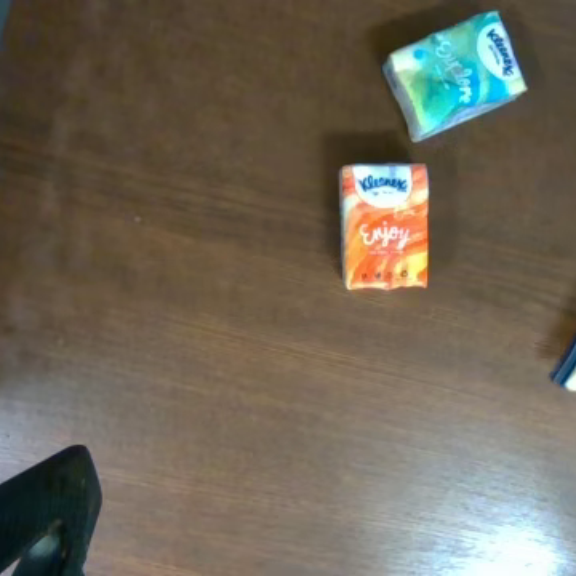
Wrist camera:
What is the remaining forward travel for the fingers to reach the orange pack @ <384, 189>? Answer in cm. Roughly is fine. It's 23 centimetres.
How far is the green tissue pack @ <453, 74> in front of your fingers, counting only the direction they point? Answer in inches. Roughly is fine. 10 inches along the approach axis.
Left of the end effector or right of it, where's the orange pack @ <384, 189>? That's right.
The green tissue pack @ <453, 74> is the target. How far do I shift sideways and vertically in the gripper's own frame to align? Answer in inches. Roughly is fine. It's 2 inches to the right and 2 inches up in the gripper's frame.
